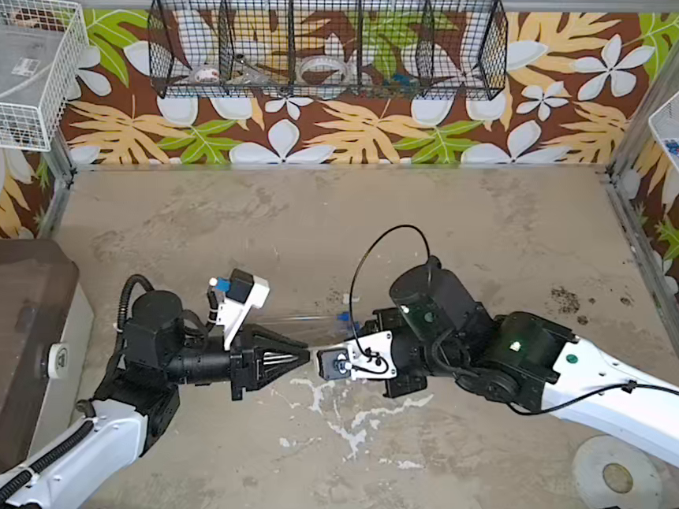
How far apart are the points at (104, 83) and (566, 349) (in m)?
0.94
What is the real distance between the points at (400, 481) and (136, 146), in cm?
83.7
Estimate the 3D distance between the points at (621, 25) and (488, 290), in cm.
51.7
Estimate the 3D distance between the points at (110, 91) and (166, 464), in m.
0.69
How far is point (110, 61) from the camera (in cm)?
106.3
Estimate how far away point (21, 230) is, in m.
1.11
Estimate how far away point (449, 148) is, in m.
1.24
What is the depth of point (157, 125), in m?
1.18
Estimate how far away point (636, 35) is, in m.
1.03
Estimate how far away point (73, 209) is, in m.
1.18
